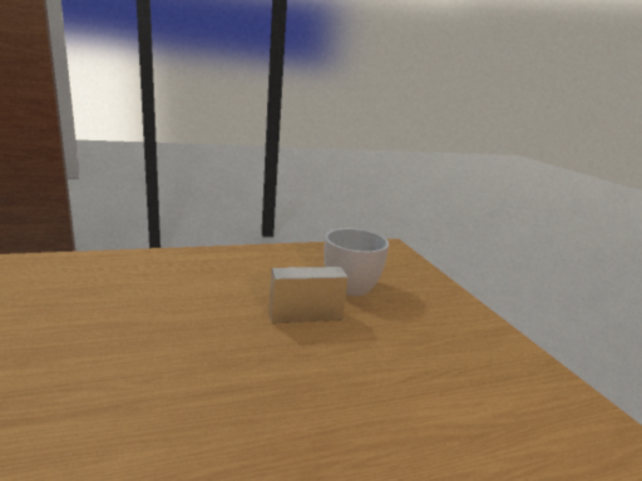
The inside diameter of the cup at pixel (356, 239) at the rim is 2.6 inches.
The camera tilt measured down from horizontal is 21 deg.
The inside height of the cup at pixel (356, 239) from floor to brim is 2.2 inches.
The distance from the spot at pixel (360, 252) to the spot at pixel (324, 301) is 2.6 inches.
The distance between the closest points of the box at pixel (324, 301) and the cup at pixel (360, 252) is 0.9 inches.
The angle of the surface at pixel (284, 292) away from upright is 0 deg.
